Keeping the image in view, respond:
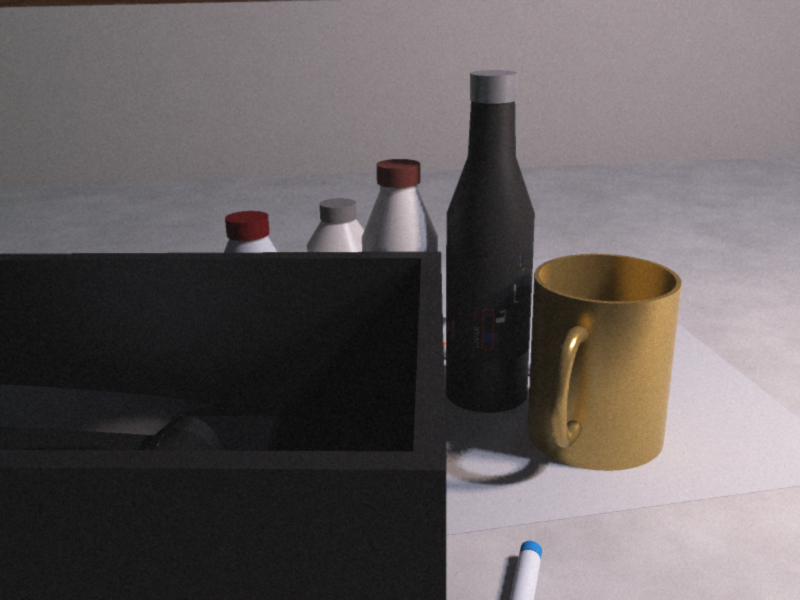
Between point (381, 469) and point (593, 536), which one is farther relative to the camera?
point (593, 536)

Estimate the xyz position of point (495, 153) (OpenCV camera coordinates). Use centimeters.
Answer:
(6.2, -9.5, 55.2)

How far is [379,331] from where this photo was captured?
574mm

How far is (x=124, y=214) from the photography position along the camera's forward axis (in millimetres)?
1104

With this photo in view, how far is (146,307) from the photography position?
57.4 centimetres

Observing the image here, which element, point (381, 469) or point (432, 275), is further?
point (432, 275)

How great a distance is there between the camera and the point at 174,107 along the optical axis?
123.5cm

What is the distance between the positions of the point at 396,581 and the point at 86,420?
0.184 meters

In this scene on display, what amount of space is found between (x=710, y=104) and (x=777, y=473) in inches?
35.51

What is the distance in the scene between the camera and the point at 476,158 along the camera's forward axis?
0.557m

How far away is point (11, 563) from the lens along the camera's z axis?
348 millimetres

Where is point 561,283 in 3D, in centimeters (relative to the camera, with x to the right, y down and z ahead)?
(10.9, -1.1, 57.5)

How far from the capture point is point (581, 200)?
1.127 m

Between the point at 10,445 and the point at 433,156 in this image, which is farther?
the point at 433,156

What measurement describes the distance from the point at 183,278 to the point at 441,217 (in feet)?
1.784

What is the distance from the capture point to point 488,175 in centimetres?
55.4

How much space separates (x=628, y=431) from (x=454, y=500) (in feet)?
0.381

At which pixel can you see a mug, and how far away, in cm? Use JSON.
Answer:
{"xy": [605, 359], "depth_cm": 50.7}
